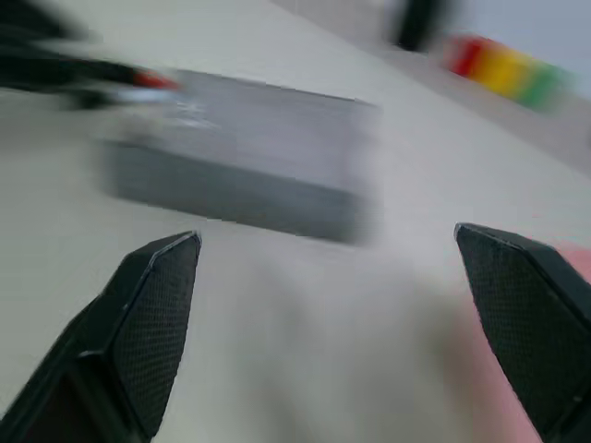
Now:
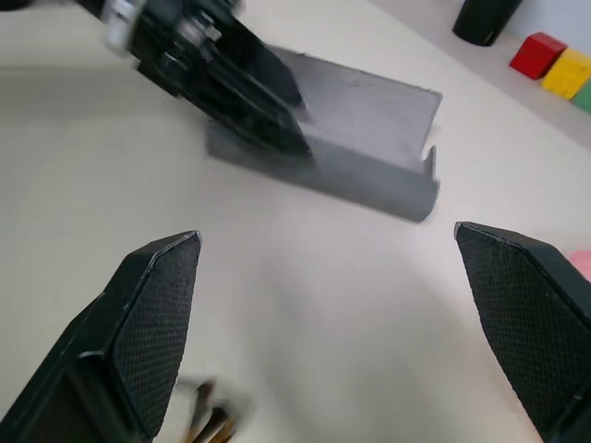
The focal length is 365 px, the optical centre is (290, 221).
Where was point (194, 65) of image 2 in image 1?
moved
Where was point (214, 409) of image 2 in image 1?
out of view
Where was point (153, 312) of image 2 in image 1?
on the gripper
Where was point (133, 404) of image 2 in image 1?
on the gripper
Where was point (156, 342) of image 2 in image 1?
on the gripper
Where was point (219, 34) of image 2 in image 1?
moved
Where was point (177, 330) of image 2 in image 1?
on the gripper
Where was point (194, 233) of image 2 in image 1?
on the gripper
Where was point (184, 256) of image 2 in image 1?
on the gripper
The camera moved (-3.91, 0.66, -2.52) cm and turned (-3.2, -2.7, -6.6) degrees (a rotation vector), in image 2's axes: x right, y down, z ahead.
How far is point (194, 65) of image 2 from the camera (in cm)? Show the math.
Match in image 1: it moved, so can't triangulate
Estimated depth ≈ 18.7 cm
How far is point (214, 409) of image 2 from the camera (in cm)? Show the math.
Match in image 1: out of view, so can't triangulate
Estimated depth ≈ 14.9 cm
